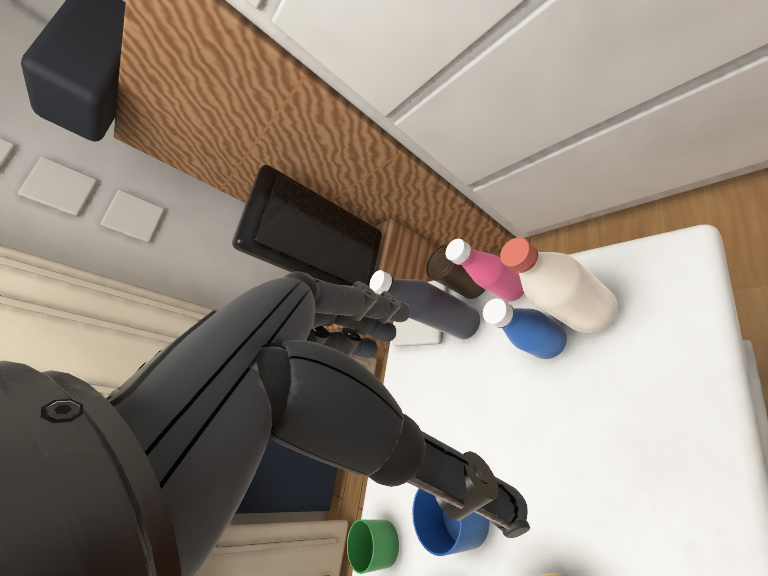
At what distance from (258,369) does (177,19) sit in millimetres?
1083

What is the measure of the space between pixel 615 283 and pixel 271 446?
61.28 inches

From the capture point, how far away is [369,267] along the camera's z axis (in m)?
1.352

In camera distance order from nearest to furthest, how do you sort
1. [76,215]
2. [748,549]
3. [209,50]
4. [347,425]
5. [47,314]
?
[347,425] < [748,549] < [209,50] < [47,314] < [76,215]

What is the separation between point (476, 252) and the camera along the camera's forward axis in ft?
1.655

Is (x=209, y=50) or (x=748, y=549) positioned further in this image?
(x=209, y=50)

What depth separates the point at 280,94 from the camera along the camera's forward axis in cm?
95.6

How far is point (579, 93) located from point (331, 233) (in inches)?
32.71

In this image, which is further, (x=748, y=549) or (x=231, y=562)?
(x=231, y=562)

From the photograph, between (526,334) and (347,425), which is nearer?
(347,425)

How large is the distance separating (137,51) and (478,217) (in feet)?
3.850

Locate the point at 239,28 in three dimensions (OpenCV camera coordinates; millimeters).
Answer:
(-340, -611, 801)

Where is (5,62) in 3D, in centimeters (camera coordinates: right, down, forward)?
(-144.3, -86.0, 129.7)

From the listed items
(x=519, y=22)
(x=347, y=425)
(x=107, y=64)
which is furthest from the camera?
(x=107, y=64)

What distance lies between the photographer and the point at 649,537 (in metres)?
0.353

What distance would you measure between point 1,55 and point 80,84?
782 millimetres

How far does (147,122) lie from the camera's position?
115.5cm

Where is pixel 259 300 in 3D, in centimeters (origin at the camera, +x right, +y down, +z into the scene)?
(-3.4, 0.3, 9.4)

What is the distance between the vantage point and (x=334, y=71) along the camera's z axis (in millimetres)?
872

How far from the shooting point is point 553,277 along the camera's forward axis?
374mm

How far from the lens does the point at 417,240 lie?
4.978ft

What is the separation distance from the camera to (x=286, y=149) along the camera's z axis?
45.84 inches

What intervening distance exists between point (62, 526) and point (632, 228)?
144.1cm
